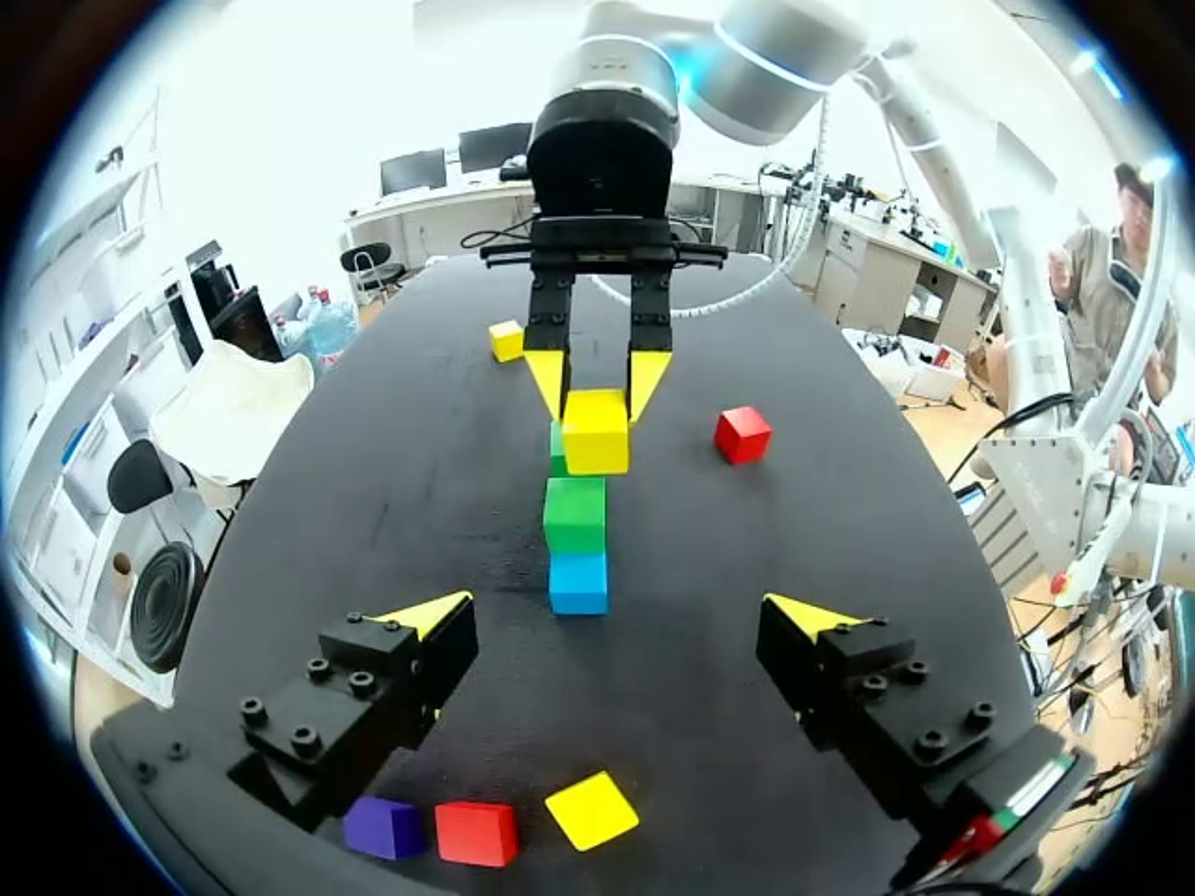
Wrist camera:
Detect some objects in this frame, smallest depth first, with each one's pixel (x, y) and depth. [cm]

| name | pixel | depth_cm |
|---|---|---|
| green cube | [574, 508] | 19.7 |
| blue cube | [577, 583] | 19.8 |
| green cube | [559, 469] | 22.6 |
| red cube | [742, 435] | 27.8 |
| plastic water bottle | [335, 325] | 151.1 |
| white storage box | [891, 370] | 157.7 |
| white storage box | [934, 383] | 161.9 |
| black office chair | [370, 266] | 163.4 |
| black computer monitor | [488, 148] | 208.2 |
| black computer monitor | [421, 168] | 216.5 |

